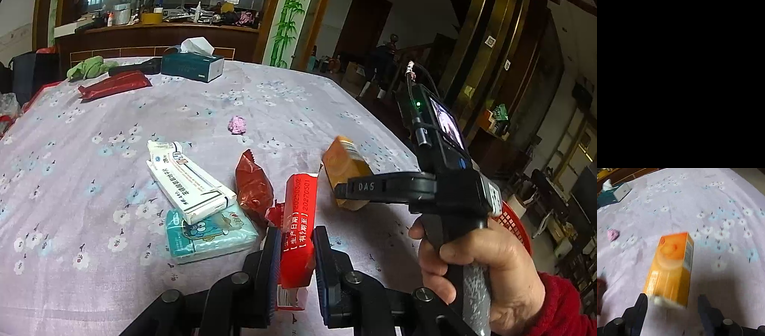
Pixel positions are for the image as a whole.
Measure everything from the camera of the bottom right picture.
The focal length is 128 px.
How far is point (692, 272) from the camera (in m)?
0.175
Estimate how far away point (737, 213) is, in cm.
20.6
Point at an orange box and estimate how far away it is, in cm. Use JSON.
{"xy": [670, 266], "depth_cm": 16.1}
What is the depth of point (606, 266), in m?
0.243
